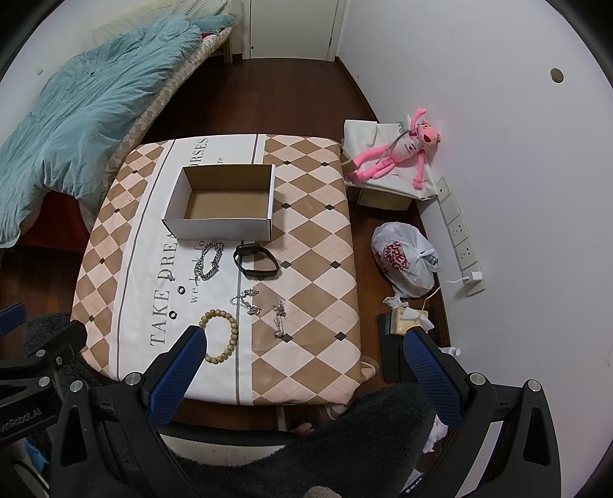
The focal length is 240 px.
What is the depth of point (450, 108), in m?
0.595
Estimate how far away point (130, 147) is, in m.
0.534
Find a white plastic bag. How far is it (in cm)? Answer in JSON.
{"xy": [403, 253], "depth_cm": 71.8}
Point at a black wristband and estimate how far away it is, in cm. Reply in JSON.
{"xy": [243, 249], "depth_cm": 36.3}
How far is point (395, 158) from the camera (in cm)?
84.8
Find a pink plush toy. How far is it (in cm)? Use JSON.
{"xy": [420, 135], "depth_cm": 70.2}
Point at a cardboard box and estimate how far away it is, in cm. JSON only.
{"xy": [218, 201], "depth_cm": 42.5}
